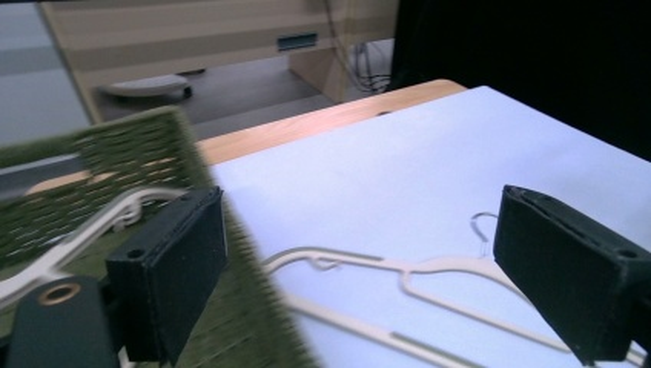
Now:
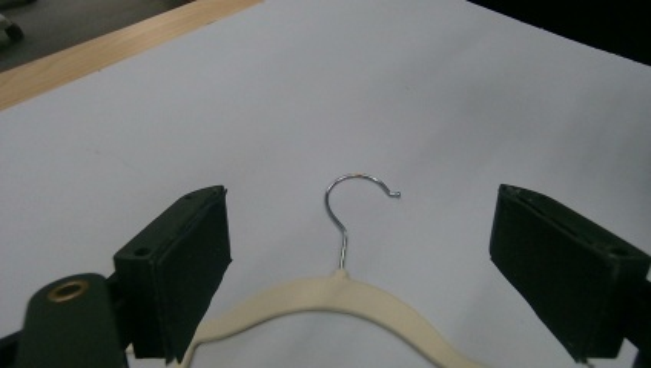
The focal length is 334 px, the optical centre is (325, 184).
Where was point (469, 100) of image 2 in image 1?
[562, 186]
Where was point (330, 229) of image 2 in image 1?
[476, 237]
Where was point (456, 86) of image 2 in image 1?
[554, 176]
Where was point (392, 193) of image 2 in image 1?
hidden
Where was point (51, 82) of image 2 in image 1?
[295, 133]
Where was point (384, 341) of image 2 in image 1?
[512, 295]
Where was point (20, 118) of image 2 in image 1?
[295, 150]
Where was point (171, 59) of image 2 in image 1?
[368, 131]
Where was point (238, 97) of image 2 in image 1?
[412, 159]
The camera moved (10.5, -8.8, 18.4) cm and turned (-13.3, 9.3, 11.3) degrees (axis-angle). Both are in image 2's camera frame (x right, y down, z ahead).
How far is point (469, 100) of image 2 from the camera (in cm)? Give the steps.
Same point in image 1: (562, 186)
Lens distortion: small
With the camera's turn undone = (562, 186) rotated by (13.3, -9.3, -11.3) degrees = (485, 72)
Shift in y = 72 - 100 = -28 px
Pixels from centre = 72 - 184 = -112 px
Depth = (focal length × move down - pixels from centre × move ahead) / shift = (334 × (-8.8) - (-112) × 18.4) / (-28) = (-2939.2 - (-2060.8)) / (-28) = -878.4 / (-28) = 31.4 cm
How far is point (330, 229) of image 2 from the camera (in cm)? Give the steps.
Same point in image 1: (476, 237)
Lens distortion: small
With the camera's turn undone = (476, 237) rotated by (13.3, -9.3, -11.3) degrees = (414, 135)
Shift in y = 135 - 229 = -94 px
Pixels from centre = 135 - 184 = -49 px
Depth = (focal length × move down - pixels from centre × move ahead) / shift = (334 × (-8.8) - (-49) × 18.4) / (-94) = (-2939.2 - (-901.6)) / (-94) = -2037.6 / (-94) = 21.7 cm
